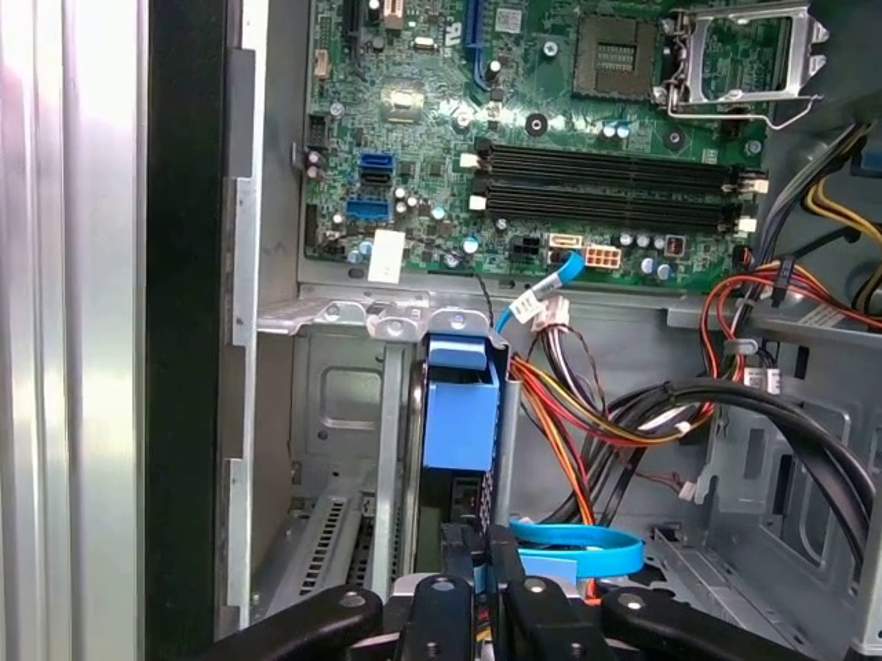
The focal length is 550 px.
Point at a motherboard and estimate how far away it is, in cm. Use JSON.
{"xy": [500, 131], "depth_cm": 28.6}
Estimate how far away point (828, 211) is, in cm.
26.0
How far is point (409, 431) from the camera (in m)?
0.171
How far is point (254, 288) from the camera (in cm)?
14.5
